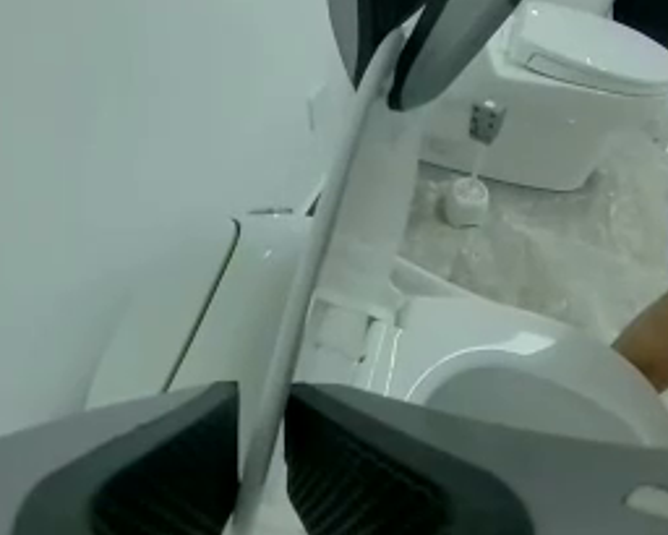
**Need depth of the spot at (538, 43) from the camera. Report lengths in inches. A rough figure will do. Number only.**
32

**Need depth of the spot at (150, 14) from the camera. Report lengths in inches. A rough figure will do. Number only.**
15

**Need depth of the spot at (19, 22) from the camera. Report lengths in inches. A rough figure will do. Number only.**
10

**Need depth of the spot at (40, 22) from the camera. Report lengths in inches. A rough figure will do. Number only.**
11

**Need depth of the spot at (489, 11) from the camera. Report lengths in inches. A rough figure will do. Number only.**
5

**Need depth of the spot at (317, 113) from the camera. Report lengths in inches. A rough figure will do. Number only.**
37

